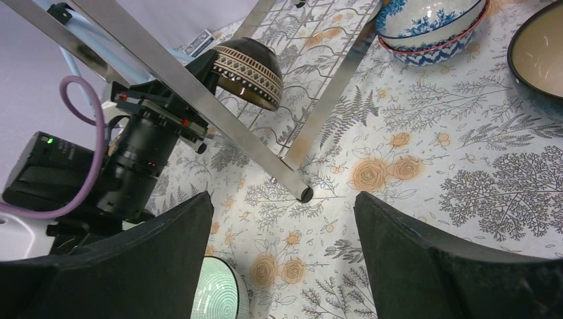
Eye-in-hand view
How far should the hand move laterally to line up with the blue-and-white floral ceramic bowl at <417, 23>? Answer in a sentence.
Relative to the jaws, the side-to-side position of the blue-and-white floral ceramic bowl at <417, 23> is 174 mm to the right.
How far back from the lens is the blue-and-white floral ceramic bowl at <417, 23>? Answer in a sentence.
The distance from the camera to the blue-and-white floral ceramic bowl at <417, 23> is 371 mm.
